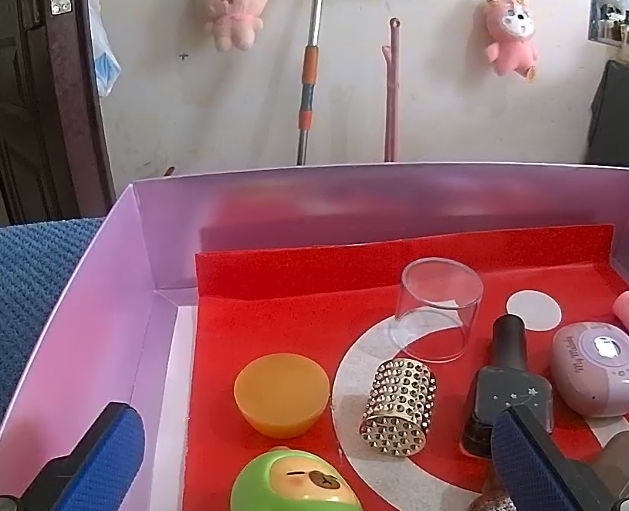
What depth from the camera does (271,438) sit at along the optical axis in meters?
0.178

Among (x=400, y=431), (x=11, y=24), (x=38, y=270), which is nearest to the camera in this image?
(x=400, y=431)

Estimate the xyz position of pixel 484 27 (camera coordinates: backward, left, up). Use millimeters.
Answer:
(-1198, -485, 660)

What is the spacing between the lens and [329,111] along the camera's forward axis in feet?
4.242

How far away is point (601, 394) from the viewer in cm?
16.7

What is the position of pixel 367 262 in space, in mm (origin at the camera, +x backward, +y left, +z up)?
(-251, -28, -4)

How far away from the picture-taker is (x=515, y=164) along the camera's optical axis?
0.247m

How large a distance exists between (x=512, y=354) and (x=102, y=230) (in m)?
0.185

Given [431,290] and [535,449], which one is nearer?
[535,449]

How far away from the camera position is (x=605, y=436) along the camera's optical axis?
0.552ft

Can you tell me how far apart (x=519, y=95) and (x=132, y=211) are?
139.0 centimetres

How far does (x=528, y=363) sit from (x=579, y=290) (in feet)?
0.244

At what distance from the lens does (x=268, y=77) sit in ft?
4.020

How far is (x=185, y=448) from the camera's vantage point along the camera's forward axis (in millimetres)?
174

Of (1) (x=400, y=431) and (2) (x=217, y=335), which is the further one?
(2) (x=217, y=335)

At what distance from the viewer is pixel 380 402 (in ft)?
0.547

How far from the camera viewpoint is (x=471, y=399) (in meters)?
0.173

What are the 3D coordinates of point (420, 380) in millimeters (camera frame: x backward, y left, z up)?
(-175, -40, -48)

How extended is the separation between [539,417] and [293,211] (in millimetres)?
153

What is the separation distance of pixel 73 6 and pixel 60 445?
647 mm

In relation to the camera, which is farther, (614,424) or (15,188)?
(15,188)

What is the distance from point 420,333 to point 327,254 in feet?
0.211

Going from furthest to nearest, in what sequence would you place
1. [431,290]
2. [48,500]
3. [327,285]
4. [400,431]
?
1. [327,285]
2. [431,290]
3. [400,431]
4. [48,500]
